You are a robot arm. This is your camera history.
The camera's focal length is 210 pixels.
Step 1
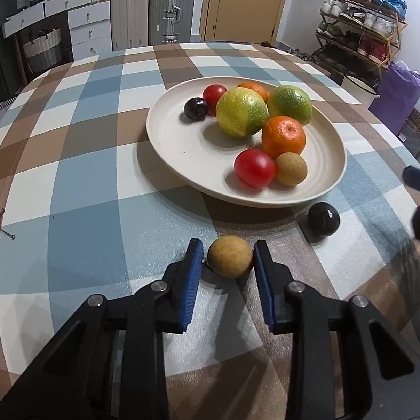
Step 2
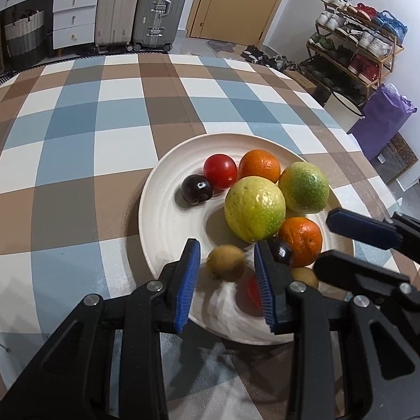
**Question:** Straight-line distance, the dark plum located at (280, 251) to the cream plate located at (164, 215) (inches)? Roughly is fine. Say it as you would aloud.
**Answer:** four inches

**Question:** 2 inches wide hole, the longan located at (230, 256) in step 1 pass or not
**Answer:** yes

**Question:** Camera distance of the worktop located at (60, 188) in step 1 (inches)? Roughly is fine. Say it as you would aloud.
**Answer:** six inches

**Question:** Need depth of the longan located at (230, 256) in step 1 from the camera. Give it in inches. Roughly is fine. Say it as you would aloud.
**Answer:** four inches

